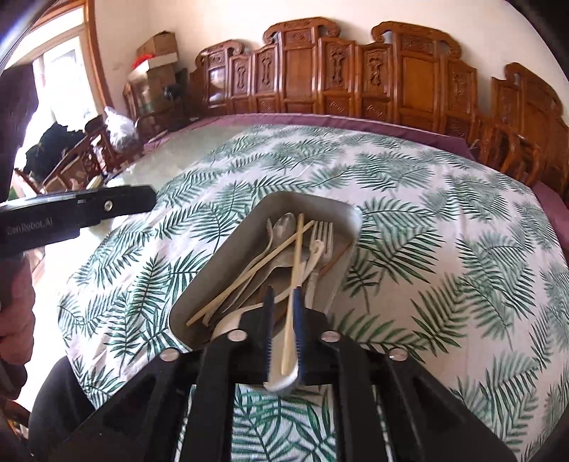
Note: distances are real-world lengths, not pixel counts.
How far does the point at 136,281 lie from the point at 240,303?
0.173 metres

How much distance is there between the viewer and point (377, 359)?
2.72 inches

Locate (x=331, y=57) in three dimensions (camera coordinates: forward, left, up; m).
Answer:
(0.912, -0.278, 1.051)

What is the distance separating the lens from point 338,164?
0.417m

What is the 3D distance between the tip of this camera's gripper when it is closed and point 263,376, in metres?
0.065

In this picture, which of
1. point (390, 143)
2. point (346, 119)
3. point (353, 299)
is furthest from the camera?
point (346, 119)

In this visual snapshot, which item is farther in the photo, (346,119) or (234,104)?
(234,104)

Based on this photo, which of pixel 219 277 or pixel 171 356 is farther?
pixel 219 277

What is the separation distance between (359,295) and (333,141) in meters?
0.434

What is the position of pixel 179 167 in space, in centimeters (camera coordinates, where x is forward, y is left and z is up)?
(53.0, 28.5, 19.7)

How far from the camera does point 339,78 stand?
3.171 ft

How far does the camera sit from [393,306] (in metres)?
0.201

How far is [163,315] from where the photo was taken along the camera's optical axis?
0.732 feet

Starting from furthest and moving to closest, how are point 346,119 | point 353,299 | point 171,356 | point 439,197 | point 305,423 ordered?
point 346,119 → point 439,197 → point 353,299 → point 305,423 → point 171,356

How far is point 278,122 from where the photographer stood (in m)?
1.068

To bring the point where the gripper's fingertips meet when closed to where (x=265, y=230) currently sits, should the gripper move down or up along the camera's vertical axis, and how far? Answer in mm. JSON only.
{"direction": "up", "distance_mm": 48}

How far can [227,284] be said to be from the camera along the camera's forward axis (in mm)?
231

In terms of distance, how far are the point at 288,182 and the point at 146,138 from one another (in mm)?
1593

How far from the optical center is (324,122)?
0.989 m

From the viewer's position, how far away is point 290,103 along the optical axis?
1.191 metres

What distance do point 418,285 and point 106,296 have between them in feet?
1.414

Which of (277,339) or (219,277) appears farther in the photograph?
(219,277)

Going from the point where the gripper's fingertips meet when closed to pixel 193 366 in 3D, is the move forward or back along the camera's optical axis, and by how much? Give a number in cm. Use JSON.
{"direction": "back", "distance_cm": 6.1}

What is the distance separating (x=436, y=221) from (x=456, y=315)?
15.5cm

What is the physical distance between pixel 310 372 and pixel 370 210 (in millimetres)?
287

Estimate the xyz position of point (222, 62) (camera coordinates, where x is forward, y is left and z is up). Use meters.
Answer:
(1.223, 0.470, 1.360)

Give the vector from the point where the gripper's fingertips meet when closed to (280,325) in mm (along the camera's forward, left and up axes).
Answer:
(65, 4, -43)
